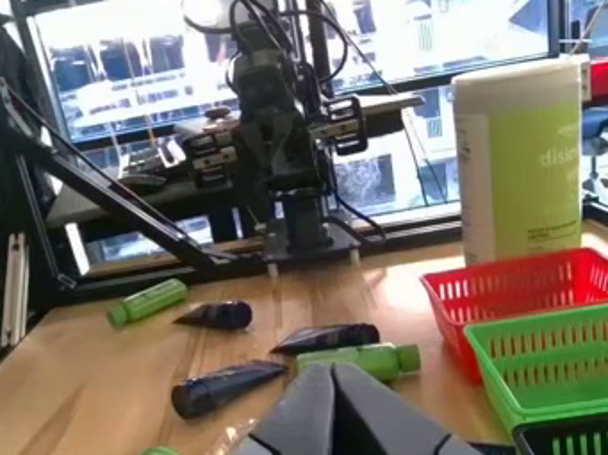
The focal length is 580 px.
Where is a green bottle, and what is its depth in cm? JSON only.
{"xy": [387, 361], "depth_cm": 45.0}
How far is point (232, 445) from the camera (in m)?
0.410
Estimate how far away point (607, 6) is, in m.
3.105
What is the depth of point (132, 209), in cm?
73.1
